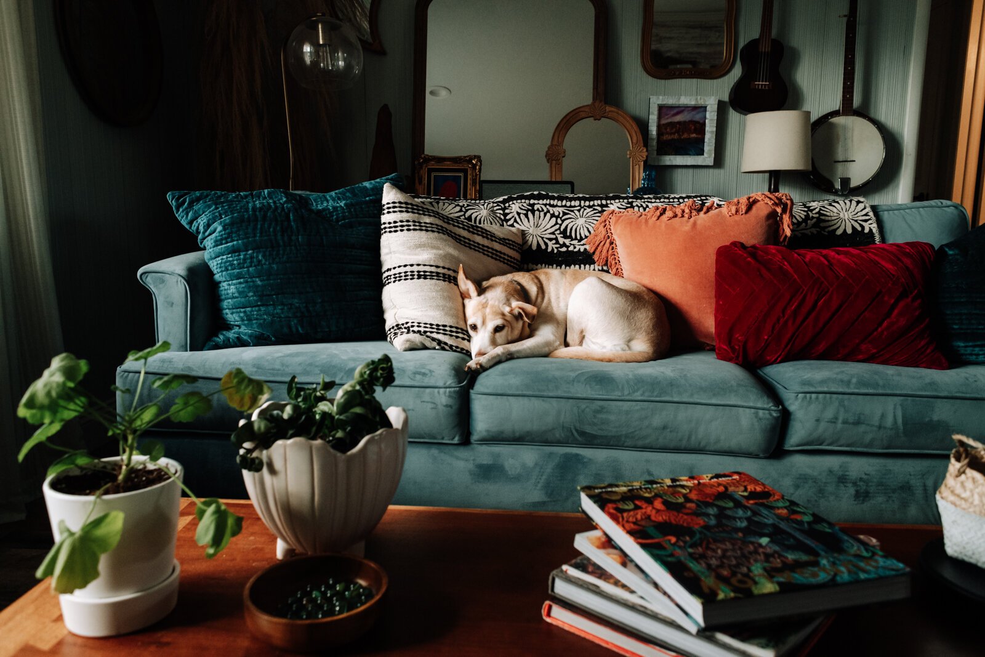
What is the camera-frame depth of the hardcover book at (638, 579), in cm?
67.8
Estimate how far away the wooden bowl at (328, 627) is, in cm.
66.0
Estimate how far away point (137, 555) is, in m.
0.657
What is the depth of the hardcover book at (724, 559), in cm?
65.8
